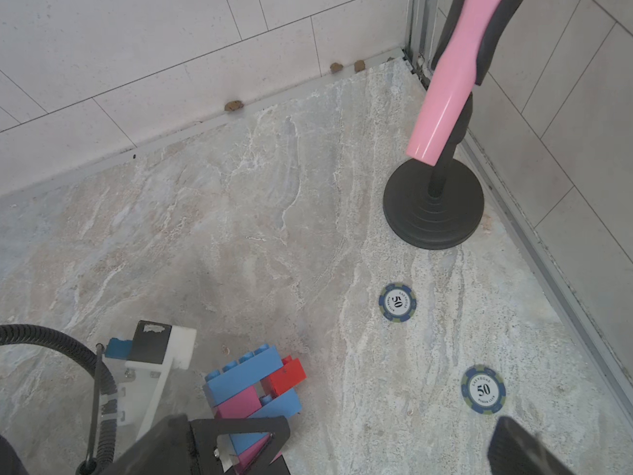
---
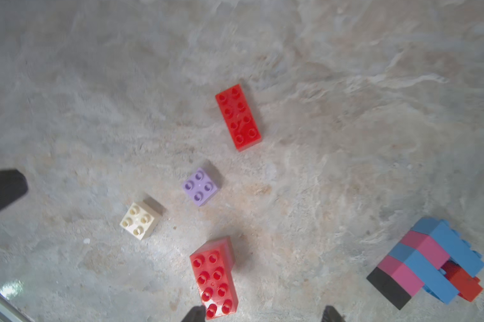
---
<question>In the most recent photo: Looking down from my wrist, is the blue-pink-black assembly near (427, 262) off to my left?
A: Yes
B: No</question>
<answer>B</answer>
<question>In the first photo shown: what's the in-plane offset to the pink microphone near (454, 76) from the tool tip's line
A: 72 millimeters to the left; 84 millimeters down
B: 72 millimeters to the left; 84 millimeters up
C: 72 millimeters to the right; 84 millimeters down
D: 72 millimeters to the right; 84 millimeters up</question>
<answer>D</answer>
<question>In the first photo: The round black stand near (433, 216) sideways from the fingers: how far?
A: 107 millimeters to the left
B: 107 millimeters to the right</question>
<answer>B</answer>
